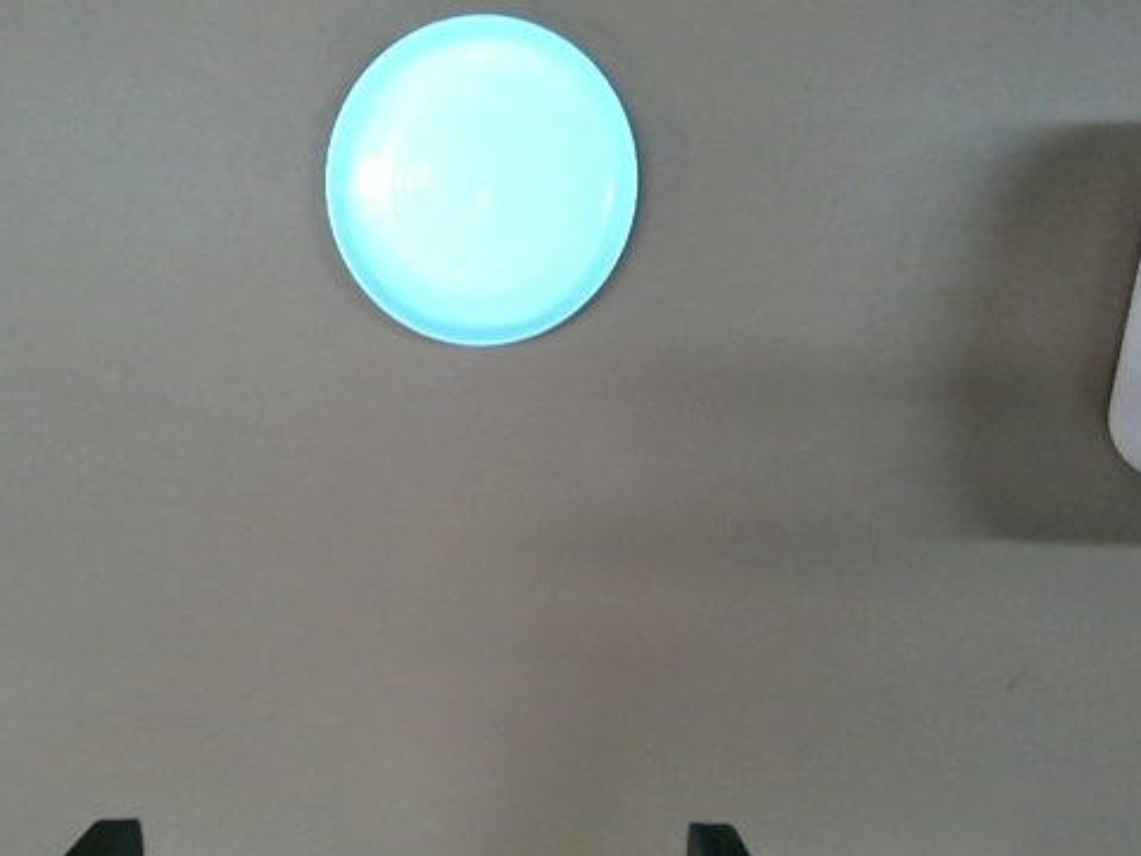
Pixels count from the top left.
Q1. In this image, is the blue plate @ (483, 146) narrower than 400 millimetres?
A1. Yes.

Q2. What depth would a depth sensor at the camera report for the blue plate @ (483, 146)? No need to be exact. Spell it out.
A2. Five hundred forty-nine millimetres.

